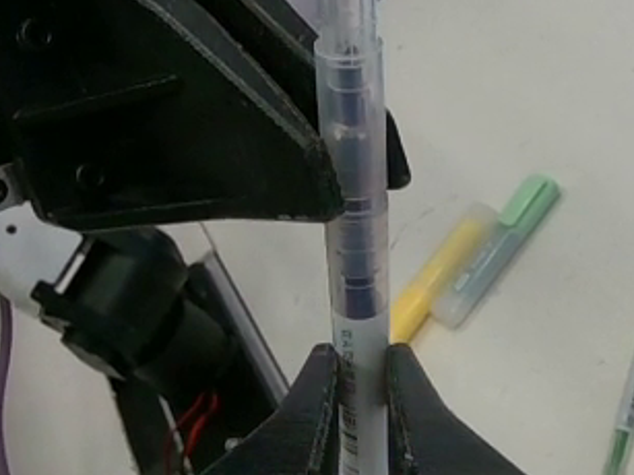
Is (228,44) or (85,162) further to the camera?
(85,162)

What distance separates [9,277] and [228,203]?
14.88 inches

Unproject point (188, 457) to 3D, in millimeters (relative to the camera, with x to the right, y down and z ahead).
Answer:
(-85, 147, 550)

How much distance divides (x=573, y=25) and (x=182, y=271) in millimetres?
344

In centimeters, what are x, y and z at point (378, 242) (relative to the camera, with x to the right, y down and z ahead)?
(1.0, 0.1, 12.6)

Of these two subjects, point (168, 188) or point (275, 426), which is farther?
point (168, 188)

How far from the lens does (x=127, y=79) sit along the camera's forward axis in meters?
0.147

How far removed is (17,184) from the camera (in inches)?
7.00

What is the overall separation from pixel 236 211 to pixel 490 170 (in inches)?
17.93

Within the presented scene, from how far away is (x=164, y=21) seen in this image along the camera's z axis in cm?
13.0

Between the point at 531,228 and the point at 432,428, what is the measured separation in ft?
1.438

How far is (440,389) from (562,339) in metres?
0.080

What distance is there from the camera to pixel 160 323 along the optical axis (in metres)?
0.522

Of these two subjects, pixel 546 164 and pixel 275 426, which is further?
pixel 546 164

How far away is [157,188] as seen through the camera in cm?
15.6

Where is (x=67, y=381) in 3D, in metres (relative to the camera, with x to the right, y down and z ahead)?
(-0.205, 0.118, 0.681)

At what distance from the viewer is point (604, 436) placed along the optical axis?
0.419 meters

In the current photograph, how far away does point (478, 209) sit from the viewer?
1.807 feet

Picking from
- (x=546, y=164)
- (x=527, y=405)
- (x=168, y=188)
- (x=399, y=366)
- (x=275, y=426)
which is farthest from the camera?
(x=546, y=164)

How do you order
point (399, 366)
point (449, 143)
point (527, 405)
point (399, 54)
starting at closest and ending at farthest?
1. point (399, 366)
2. point (527, 405)
3. point (449, 143)
4. point (399, 54)

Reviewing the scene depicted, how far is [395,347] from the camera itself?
0.450 feet

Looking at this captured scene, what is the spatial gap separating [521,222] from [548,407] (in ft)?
0.410

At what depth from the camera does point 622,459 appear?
40.5 cm
